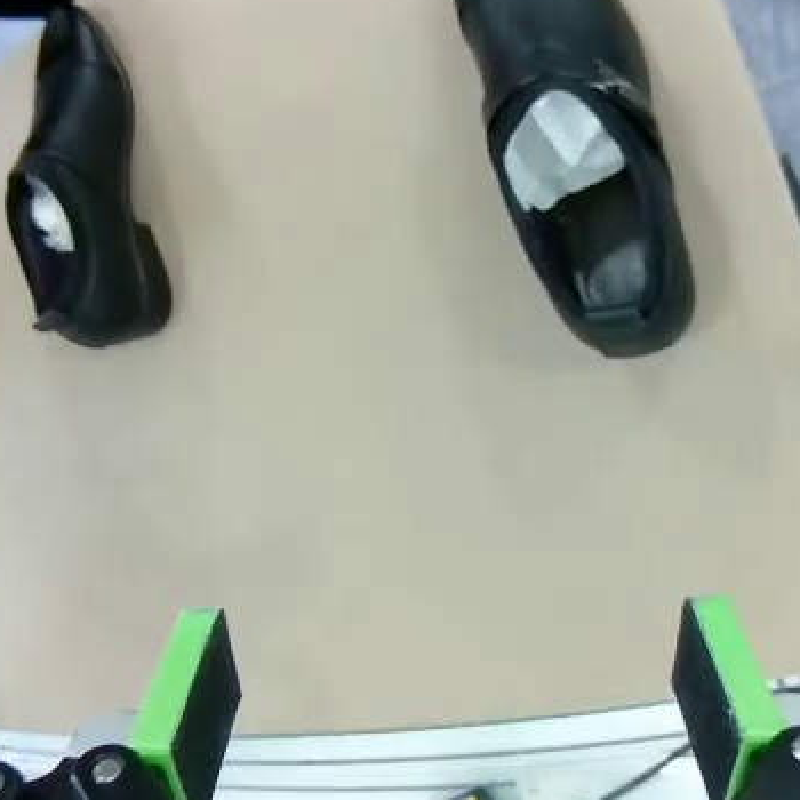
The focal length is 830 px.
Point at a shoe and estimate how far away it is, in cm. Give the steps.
Position in the image: (577, 156)
Endpoints: (487, 143), (650, 105)
Size in pixels = √((650 - 487)² + (143 - 105)²) = 167 px
Actual size ≈ 7.7 cm
Distance from the camera = focal length · actual size / size in pixels = 830 · 7.7 / 167 = 38.3 cm
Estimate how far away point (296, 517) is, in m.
0.540
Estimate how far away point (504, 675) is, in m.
0.493
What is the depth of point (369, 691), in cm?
53.3
